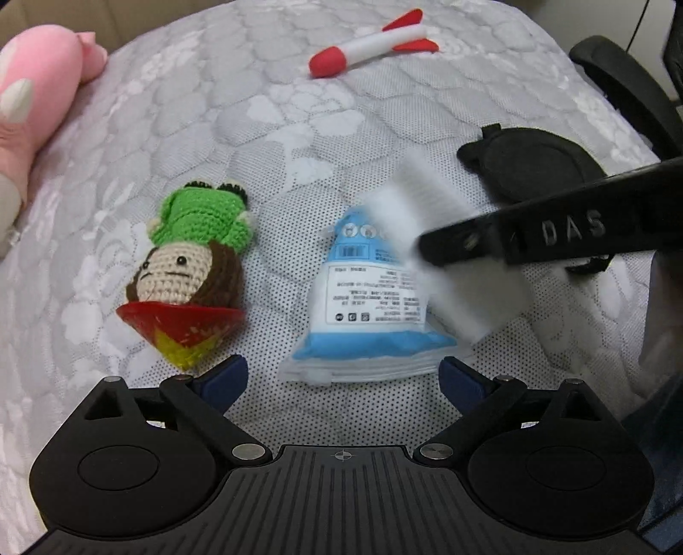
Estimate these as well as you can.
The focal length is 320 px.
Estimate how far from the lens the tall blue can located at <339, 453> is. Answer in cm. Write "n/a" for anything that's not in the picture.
n/a

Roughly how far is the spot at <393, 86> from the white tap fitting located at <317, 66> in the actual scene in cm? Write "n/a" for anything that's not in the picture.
n/a

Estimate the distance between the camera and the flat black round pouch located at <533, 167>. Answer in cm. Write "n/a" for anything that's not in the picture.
21.9

